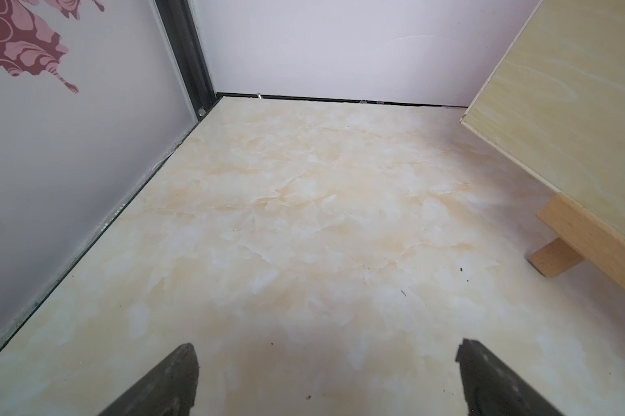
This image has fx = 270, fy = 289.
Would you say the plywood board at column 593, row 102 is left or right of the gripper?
right
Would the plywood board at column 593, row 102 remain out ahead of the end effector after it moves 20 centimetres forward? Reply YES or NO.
NO
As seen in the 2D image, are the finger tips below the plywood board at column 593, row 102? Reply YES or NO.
YES
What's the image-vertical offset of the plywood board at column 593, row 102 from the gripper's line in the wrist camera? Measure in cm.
up by 6.5
